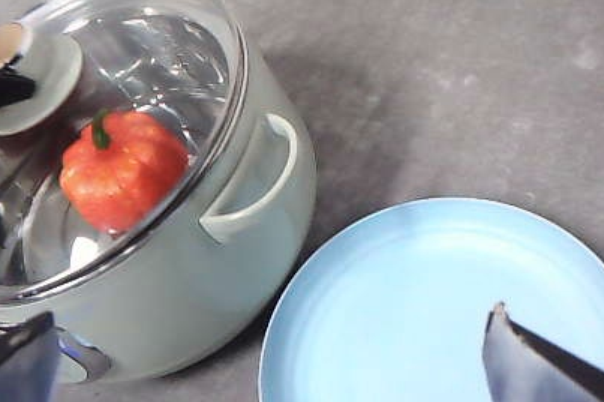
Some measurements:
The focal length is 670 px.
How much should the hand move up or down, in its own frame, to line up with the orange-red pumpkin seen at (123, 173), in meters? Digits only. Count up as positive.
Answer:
-0.060
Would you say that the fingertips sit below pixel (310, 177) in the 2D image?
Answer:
Yep
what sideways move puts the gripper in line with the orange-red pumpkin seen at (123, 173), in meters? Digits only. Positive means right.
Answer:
-0.089
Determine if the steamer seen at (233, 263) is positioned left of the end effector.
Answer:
Yep
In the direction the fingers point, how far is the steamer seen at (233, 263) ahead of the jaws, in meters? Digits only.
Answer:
0.214
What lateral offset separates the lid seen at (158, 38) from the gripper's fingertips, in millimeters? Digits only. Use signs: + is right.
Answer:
-76
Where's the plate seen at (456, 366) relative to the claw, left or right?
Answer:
right
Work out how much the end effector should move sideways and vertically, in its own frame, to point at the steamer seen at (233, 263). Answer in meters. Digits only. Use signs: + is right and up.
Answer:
(-0.021, -0.093)
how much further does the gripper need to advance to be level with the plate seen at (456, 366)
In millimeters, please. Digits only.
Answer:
195
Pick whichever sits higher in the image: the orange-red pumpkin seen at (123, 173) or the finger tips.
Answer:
The orange-red pumpkin seen at (123, 173)
